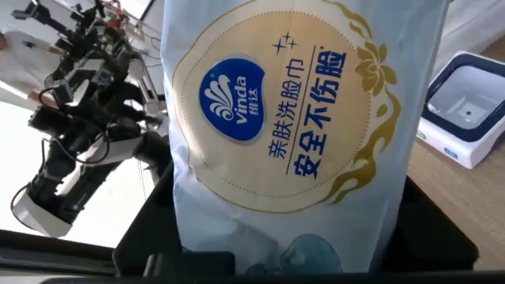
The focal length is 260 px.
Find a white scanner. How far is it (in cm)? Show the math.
Location: (465, 110)
Opposite edges: (453, 159), (481, 55)
Apparent size = sqrt((481 - 453)**2 + (159 - 55)**2) = 108 px
Physical size ~ 13.1 cm
Depth = focal length * physical size / apparent size = 260 * 13.1 / 108 = 31.5 cm
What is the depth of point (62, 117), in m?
0.524
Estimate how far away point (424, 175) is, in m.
0.365
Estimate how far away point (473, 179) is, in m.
0.330
